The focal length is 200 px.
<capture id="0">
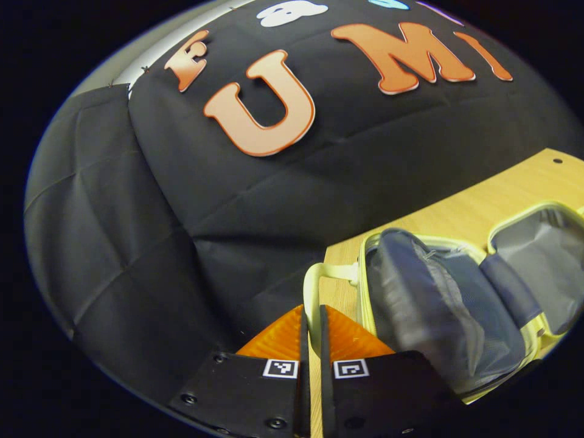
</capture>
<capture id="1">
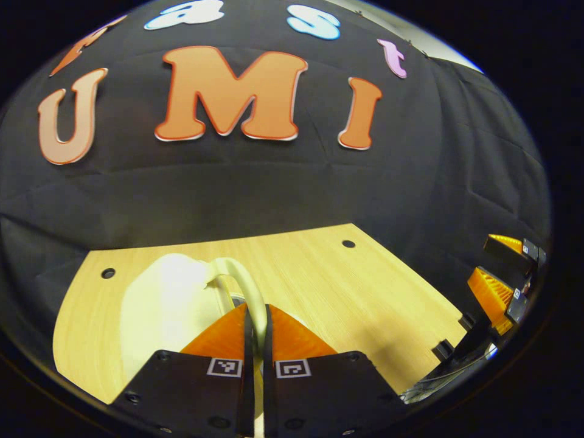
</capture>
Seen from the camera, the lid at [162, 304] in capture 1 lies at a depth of 132mm.
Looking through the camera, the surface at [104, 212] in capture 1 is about 379mm away.
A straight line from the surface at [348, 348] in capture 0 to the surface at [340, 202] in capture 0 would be 523mm long.
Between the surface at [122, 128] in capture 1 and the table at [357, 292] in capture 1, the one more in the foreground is the surface at [122, 128] in capture 1.
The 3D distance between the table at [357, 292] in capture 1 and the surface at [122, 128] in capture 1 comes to 804mm.
